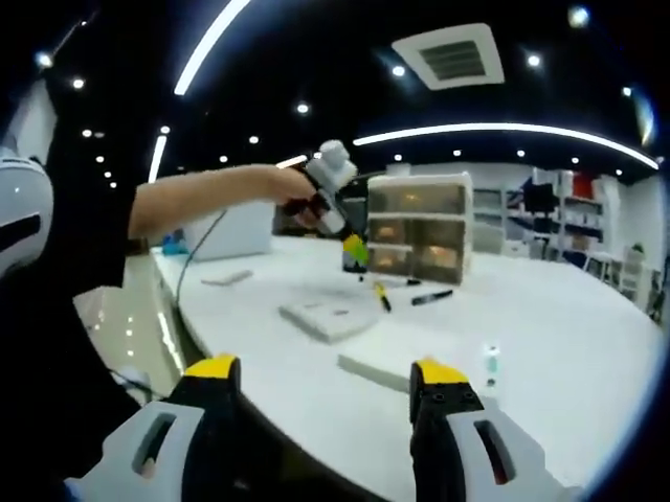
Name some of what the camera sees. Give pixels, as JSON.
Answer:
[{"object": "curved ceiling light strips", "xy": [503, 128]}]

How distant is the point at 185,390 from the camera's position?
66mm

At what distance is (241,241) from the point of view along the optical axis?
0.82 meters

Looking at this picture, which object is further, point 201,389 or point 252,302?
point 252,302

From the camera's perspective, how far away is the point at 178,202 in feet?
0.88

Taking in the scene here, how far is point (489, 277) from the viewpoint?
0.46 meters

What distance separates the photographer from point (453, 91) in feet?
6.70

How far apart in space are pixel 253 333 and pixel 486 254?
1043 millimetres

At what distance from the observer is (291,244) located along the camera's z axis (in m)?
1.29

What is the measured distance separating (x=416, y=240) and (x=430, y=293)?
0.386 feet

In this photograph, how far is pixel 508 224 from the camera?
3566mm

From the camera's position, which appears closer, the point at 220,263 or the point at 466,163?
the point at 220,263

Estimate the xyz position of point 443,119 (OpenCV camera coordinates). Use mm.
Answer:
(1904, -2330, 2806)

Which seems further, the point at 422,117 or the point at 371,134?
the point at 371,134

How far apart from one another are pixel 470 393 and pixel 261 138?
4.90 m

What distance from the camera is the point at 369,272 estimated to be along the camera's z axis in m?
0.52

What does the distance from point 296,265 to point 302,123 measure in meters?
3.82

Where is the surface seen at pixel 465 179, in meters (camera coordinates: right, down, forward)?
(0.268, -0.158, 0.358)
